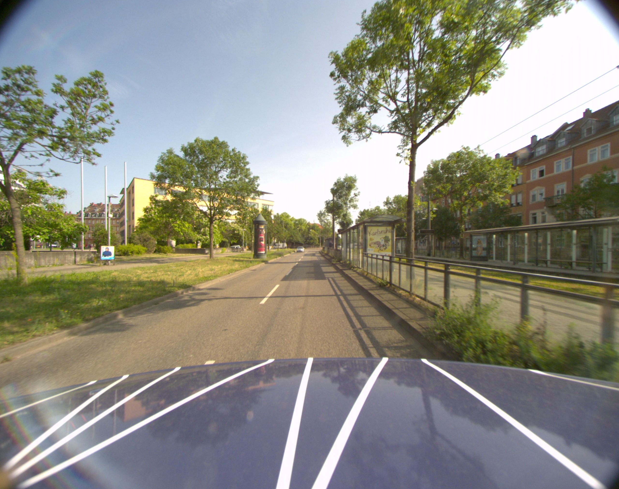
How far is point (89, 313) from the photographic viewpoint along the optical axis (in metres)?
5.24

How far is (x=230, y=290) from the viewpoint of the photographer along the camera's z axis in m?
8.84

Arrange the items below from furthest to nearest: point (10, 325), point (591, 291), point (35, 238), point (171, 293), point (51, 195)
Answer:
point (35, 238), point (51, 195), point (591, 291), point (171, 293), point (10, 325)

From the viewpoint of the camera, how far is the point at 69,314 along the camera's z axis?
198 inches

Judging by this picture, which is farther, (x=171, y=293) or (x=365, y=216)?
(x=365, y=216)

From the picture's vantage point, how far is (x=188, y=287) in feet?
27.9

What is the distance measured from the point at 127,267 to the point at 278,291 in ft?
39.5

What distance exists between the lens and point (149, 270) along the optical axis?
41.1 ft

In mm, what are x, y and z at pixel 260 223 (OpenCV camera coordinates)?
(-5554, -2318, 25053)

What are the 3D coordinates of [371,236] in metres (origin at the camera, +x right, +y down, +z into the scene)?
(2.96, -0.38, 10.47)

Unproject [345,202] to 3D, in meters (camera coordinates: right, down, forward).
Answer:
(3.33, -3.88, 20.53)

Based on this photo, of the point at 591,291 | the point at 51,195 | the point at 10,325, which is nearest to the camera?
the point at 10,325

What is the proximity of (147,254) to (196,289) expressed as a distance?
2437cm

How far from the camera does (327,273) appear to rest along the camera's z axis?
13.2 meters

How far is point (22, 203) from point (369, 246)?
25562 millimetres

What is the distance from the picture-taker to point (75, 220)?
19.4 m

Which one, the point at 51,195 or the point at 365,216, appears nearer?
the point at 51,195

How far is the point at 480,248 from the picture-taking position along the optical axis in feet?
60.2

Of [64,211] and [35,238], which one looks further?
[35,238]

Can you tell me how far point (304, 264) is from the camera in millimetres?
19178

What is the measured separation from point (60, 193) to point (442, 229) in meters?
51.2

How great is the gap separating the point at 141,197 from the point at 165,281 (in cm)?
6373

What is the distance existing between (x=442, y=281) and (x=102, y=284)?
439 inches
